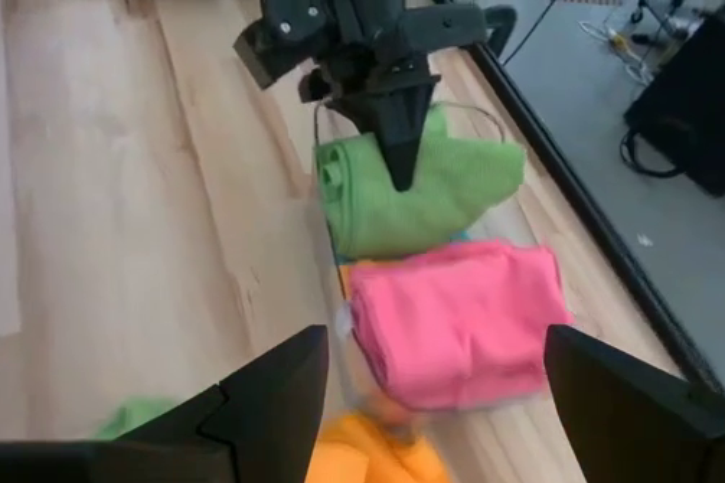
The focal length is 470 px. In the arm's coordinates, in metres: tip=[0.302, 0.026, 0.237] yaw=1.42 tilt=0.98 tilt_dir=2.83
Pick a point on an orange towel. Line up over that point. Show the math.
Orange towel: at (376, 476)
Where the gripper would land: (338, 478)
Gap right in the picture ~ 0.028 m
Gap up in the picture ~ 0.007 m
Picture right, in the arm's axes = (cos(yaw), sin(yaw)) = (cos(1.42), sin(1.42)) = (0.150, 0.989)
Picture up, in the arm's axes = (-sin(yaw), cos(yaw)) = (-0.989, 0.150)
Move = gap right * picture right + gap up * picture up = 0.028 * (0.150, 0.989) + 0.007 * (-0.989, 0.150) = (-0.003, 0.029) m
New position = tip + move = (0.302, 0.026) + (-0.003, 0.029) = (0.299, 0.055) m
Length of the move = sqrt((-0.003)**2 + 0.029**2) = 0.029 m
Already lined up (within 0.02 m)? 0.029 >= 0.02, so no
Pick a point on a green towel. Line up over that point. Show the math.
Green towel: at (389, 224)
Where the gripper would land: (338, 478)
Gap right in the picture ~ 0.019 m
Gap up in the picture ~ 0.159 m
Picture right, in the arm's axes = (cos(yaw), sin(yaw)) = (cos(1.42), sin(1.42)) = (0.150, 0.989)
Picture up, in the arm's axes = (-sin(yaw), cos(yaw)) = (-0.989, 0.150)
Move = gap right * picture right + gap up * picture up = 0.019 * (0.150, 0.989) + 0.159 * (-0.989, 0.150) = (-0.154, 0.043) m
New position = tip + move = (0.302, 0.026) + (-0.154, 0.043) = (0.148, 0.069) m
Length of the move = sqrt((-0.154)**2 + 0.043**2) = 0.160 m
Already lined up (within 0.02 m)? 0.160 >= 0.02, so no
